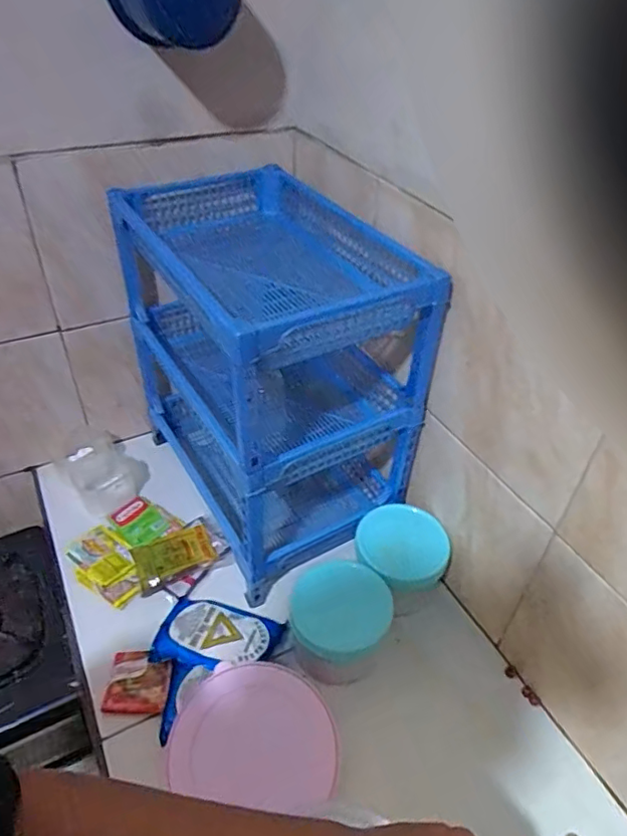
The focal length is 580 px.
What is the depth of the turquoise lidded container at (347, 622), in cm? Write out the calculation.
Edges: (340, 559), (340, 684)
Actual size ≈ 16.4 cm
Size in pixels = 684 - 559 = 125 px
Distance from the camera = focal length · actual size / size in pixels = 580 · 16.4 / 125 = 76.1 cm
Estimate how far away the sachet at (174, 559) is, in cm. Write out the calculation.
Edges: (136, 573), (213, 541)
Actual size ≈ 12.1 cm
Size in pixels = √((213 - 136)² + (573 - 541)²) = 83 px
Distance from the camera = focal length · actual size / size in pixels = 580 · 12.1 / 83 = 84.6 cm
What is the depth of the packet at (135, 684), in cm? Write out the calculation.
Edges: (107, 685), (169, 685)
Actual size ≈ 7.8 cm
Size in pixels = 169 - 107 = 62 px
Distance from the camera = focal length · actual size / size in pixels = 580 · 7.8 / 62 = 73.0 cm
